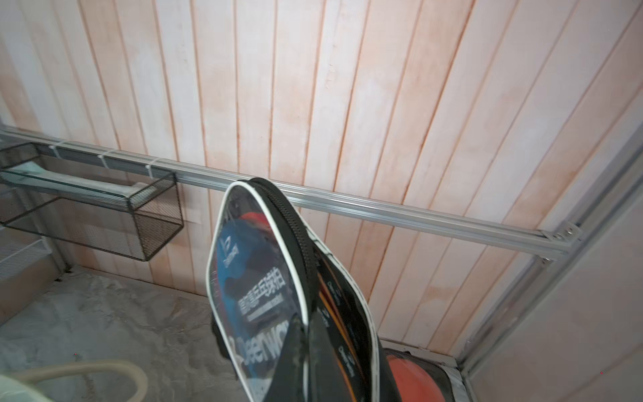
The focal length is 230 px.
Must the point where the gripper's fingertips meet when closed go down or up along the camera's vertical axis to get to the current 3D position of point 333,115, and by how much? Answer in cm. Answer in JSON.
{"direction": "up", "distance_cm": 19.1}

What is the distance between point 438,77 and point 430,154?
0.115 meters

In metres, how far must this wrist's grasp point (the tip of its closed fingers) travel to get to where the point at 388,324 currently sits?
0.581

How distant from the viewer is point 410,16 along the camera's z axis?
12.82 inches

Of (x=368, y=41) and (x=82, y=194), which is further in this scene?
(x=82, y=194)

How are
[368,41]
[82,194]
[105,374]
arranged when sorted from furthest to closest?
[105,374] → [82,194] → [368,41]

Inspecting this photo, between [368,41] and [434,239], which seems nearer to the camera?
[368,41]

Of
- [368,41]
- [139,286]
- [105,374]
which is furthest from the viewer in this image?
[139,286]

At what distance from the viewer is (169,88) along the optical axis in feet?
1.439

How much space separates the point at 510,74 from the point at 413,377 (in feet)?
1.908

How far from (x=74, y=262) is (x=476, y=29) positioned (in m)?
1.128

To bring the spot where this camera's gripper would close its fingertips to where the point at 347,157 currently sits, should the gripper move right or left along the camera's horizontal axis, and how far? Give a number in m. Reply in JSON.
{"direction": "right", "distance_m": 0.069}

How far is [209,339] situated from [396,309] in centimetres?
47.4

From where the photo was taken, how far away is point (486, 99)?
1.136 ft

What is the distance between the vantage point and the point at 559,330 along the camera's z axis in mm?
408

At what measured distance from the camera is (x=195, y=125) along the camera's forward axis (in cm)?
46.8

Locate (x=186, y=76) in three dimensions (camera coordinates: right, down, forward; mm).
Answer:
(-230, -213, 423)

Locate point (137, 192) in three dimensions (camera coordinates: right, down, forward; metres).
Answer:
(-0.313, -0.011, 0.410)

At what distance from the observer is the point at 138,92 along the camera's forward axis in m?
0.450

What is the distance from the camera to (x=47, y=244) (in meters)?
0.603

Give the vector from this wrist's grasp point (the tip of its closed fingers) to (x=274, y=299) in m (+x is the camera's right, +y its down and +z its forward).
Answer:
(-0.022, -0.005, 0.016)

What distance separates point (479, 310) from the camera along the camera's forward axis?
0.500 meters

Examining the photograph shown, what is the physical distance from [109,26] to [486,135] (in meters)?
0.674

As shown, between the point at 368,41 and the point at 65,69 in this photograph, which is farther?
the point at 65,69

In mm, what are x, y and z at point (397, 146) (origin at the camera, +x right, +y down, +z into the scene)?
(160, -88, 406)

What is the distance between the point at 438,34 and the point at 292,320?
41.0 centimetres

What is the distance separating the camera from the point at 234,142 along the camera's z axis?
0.475 m
